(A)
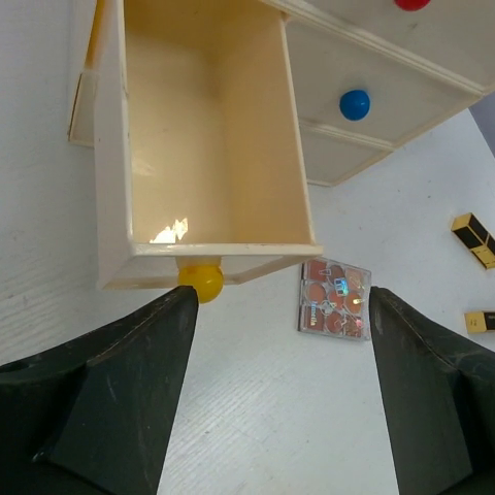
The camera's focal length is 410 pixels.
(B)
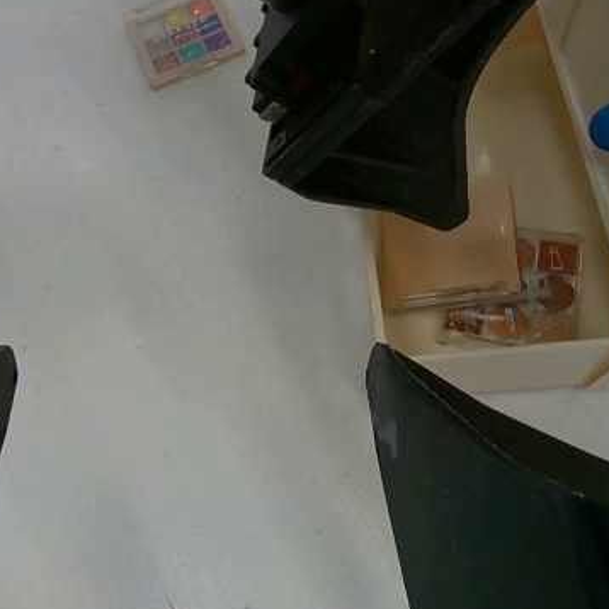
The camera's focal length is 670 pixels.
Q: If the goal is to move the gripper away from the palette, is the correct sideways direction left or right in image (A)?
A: Left
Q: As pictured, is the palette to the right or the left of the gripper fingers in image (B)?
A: Left
